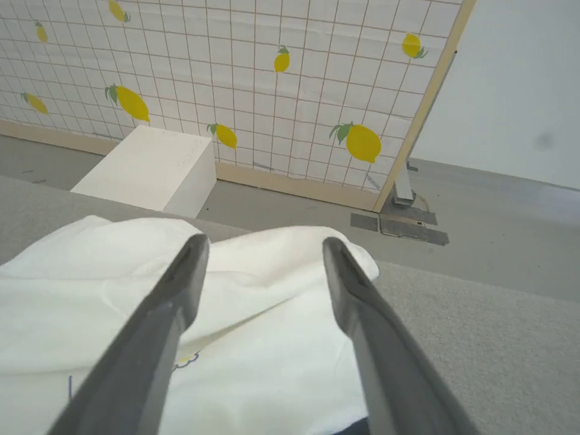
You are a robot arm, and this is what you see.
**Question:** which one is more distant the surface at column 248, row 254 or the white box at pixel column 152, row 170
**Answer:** the white box at pixel column 152, row 170

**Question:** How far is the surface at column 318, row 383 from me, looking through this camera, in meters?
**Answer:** approx. 0.189 meters

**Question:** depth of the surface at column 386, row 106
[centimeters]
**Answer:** approx. 63.5 centimeters

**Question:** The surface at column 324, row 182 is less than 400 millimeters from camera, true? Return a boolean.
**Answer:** false

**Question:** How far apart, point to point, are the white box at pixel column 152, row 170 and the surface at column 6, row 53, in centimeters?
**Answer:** approx. 55.2 centimeters

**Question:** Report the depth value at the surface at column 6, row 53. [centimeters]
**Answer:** approx. 68.6 centimeters

